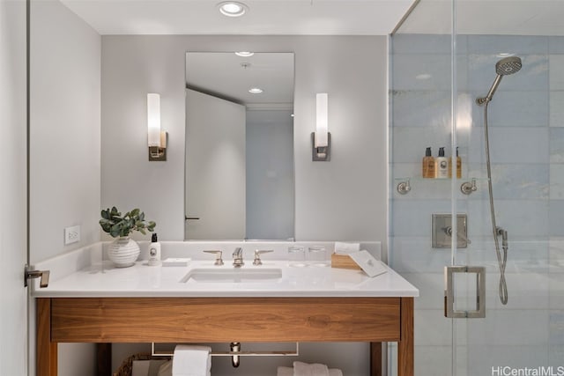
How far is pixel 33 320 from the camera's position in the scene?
1494 mm

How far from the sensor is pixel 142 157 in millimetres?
2107

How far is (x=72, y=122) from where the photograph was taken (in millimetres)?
1815

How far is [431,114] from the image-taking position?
1543 millimetres

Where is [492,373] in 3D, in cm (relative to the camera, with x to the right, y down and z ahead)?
(64, 56, 114)

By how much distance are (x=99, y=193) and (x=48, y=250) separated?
52 centimetres

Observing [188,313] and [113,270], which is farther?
[113,270]

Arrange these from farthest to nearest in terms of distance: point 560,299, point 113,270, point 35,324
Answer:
1. point 113,270
2. point 35,324
3. point 560,299

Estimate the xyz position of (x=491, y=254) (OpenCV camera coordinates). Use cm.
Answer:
(64, 21, 115)

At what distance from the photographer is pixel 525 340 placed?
102cm

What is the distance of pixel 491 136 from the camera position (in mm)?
1139

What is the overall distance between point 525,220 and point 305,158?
125 centimetres

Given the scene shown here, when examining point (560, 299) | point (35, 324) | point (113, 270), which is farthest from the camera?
point (113, 270)

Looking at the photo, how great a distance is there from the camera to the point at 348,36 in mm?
2100

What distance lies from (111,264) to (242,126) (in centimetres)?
103

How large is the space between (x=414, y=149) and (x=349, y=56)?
727mm

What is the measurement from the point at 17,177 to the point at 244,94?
3.83 feet

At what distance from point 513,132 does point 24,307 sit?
180 cm

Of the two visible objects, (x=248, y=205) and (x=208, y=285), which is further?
(x=248, y=205)

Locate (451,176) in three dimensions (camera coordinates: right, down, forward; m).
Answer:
(0.61, -0.04, 1.34)

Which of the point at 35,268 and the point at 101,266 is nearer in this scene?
the point at 35,268

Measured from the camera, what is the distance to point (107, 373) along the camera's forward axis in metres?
2.07

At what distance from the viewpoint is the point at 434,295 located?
1.47 m
